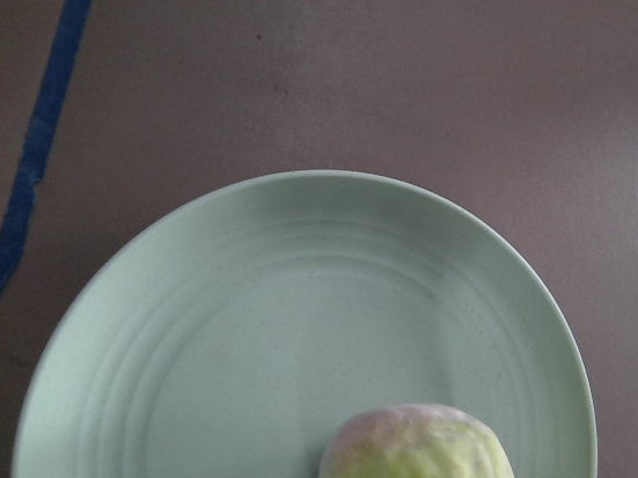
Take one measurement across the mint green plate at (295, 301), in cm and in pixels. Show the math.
True size: about 21.7 cm
Edges: (39, 363), (581, 363)
Apparent size = 581 - 39 = 542 px
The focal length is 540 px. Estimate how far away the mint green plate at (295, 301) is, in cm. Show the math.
Depth = focal length * true size / apparent size = 540 * 21.7 / 542 = 21.6 cm
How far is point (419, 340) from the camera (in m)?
0.245
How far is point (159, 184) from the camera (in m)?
0.230
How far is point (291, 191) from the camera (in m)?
0.217
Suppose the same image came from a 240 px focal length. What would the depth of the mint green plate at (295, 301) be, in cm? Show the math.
Depth = focal length * true size / apparent size = 240 * 21.7 / 542 = 9.6 cm
